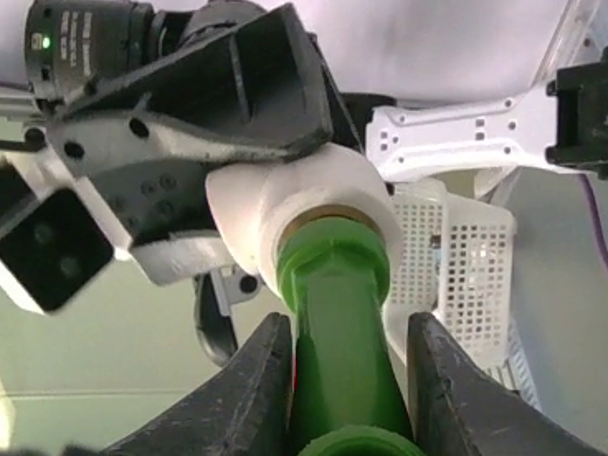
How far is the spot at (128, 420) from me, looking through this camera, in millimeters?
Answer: It's 1774 millimeters away.
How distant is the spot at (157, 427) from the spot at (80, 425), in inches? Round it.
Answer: It comes to 72 inches.
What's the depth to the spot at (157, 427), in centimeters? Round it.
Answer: It's about 9 centimeters away.
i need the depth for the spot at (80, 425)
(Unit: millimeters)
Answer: Close to 1774 millimeters.
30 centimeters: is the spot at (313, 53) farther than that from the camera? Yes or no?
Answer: No
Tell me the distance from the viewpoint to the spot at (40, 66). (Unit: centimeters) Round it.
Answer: Around 33 centimeters.
